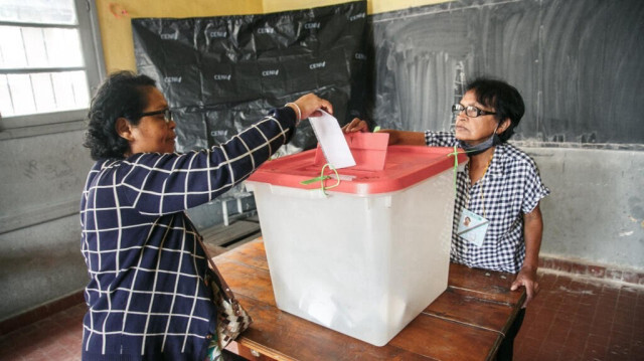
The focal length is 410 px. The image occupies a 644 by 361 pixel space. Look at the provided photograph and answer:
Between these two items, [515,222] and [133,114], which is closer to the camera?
[133,114]

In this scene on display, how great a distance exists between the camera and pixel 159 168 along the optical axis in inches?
36.0

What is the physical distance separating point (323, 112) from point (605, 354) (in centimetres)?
217

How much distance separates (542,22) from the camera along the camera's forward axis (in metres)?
2.72

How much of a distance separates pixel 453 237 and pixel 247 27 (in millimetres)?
2717

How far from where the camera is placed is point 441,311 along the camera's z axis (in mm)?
1110

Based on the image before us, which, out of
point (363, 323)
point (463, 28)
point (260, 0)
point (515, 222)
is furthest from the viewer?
point (260, 0)

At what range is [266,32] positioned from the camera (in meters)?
3.45

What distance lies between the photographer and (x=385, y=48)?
3.39m

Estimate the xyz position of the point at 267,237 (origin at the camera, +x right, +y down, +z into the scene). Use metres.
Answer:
(-0.15, 0.16, 1.11)

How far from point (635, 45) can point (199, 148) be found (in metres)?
3.19

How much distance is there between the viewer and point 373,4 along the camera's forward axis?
339 centimetres

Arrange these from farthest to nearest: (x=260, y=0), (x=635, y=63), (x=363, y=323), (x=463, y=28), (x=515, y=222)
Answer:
(x=260, y=0), (x=463, y=28), (x=635, y=63), (x=515, y=222), (x=363, y=323)

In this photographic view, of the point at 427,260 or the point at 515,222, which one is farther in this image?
the point at 515,222

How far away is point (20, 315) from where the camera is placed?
2.76 meters

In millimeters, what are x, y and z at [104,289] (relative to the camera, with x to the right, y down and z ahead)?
(-533, 266, 1001)

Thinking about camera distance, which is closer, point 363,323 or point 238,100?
point 363,323

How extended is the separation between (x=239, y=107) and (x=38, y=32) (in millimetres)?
1474

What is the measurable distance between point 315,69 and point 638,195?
8.09 feet

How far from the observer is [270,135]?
96 cm

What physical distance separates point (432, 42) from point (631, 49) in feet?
4.11

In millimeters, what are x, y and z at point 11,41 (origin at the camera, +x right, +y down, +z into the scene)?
(-2012, -900, 2654)

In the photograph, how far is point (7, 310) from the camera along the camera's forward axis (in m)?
2.73
